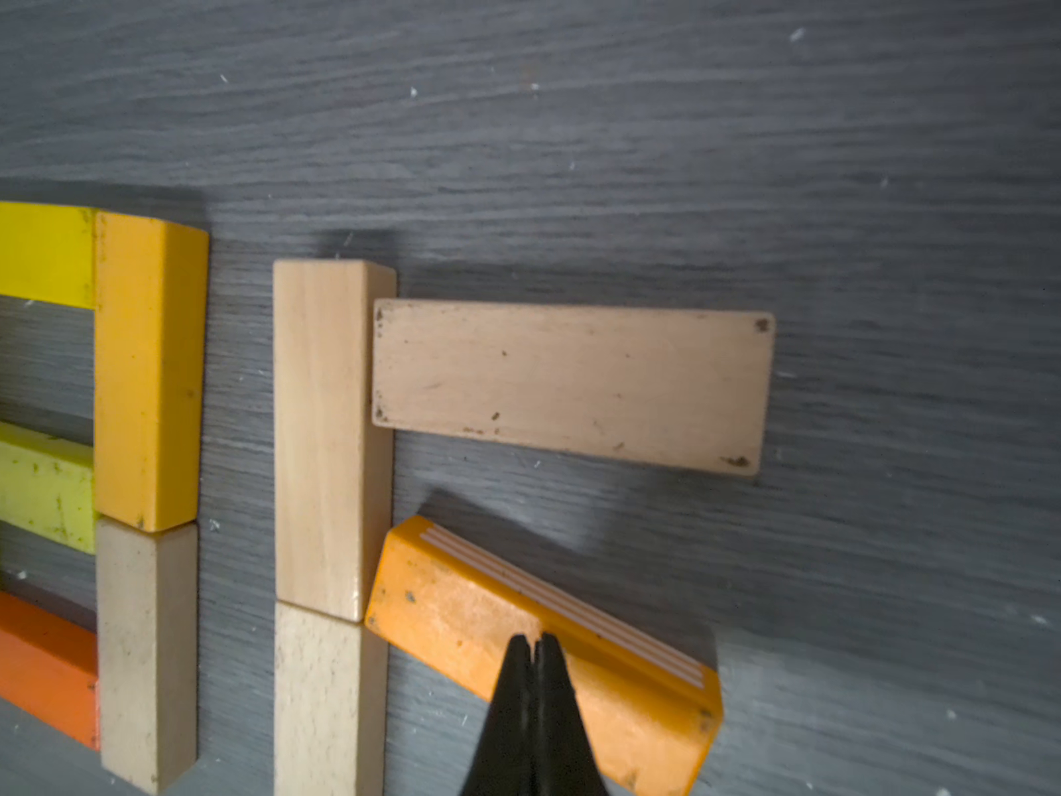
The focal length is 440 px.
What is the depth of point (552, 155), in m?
0.107
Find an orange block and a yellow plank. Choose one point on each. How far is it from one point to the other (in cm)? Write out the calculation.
Orange block: pixel (453, 601), depth ~ 11.2 cm
Yellow plank: pixel (152, 255), depth ~ 13.0 cm
Offset across the image ~ 12.7 cm
Depth offset = 13.0 - 11.2 = 1.8 cm
Total distance = sqrt(offset across the image**2 + depth offset**2) = sqrt(12.7**2 + 1.8**2) = 12.8 cm
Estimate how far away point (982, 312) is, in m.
0.085
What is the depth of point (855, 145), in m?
0.089
